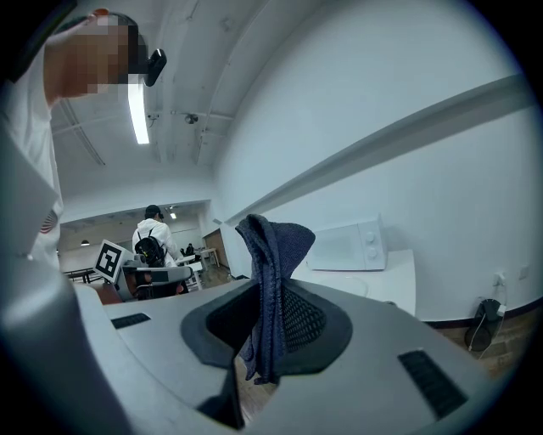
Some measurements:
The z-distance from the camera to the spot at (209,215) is 357.5 centimeters.
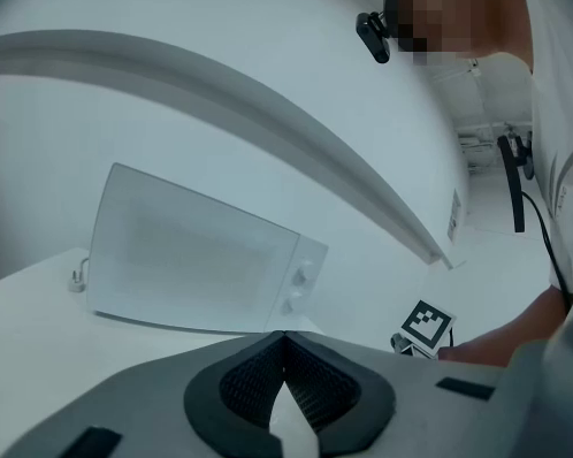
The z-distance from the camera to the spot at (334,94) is 68.1 centimeters.
